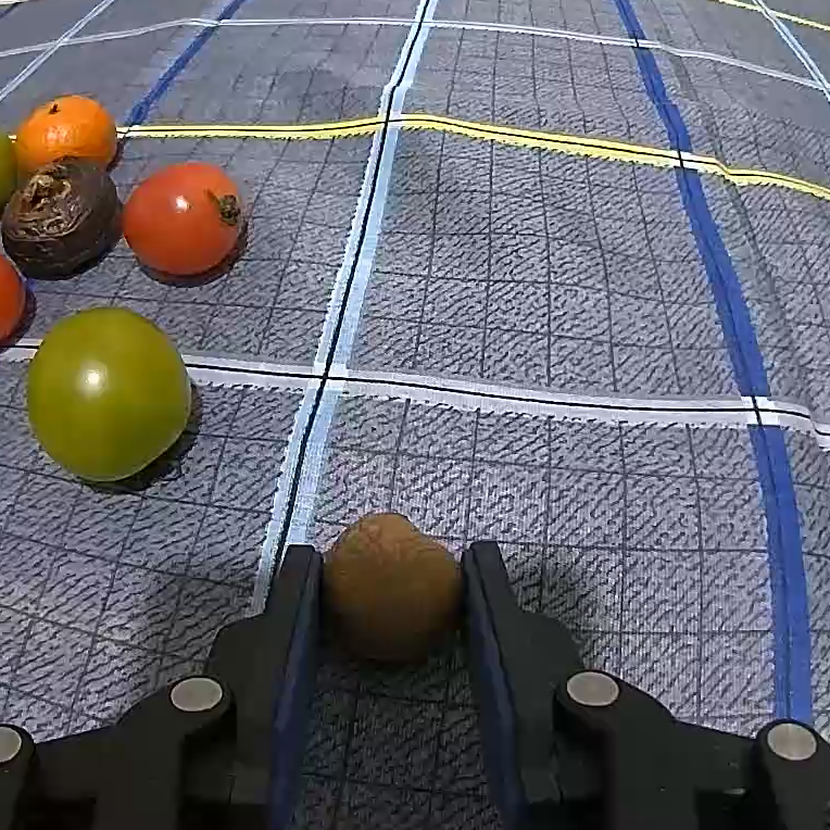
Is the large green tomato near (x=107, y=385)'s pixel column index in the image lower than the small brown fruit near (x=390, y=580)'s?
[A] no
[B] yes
B

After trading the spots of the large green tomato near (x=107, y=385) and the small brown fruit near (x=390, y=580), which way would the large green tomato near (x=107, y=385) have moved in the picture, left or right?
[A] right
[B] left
A

